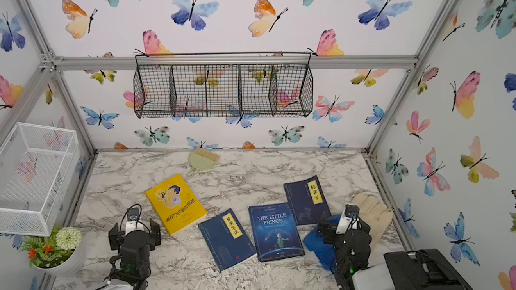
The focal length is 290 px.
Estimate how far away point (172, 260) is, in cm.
93.0
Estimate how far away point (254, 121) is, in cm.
117.6
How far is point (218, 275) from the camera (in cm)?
90.2
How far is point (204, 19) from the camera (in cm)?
87.5
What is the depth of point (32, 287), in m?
0.89
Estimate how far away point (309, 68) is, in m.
0.93
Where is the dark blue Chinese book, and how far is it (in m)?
(230, 246), 0.943 m
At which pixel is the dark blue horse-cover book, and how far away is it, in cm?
(306, 198), 106.9 cm
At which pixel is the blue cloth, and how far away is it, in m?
(314, 242), 0.944 m
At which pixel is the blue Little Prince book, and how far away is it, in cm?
(276, 237), 96.8 cm
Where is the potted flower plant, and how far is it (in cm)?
(60, 252), 79.0 cm
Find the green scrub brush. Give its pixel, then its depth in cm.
(200, 159), 120.3 cm
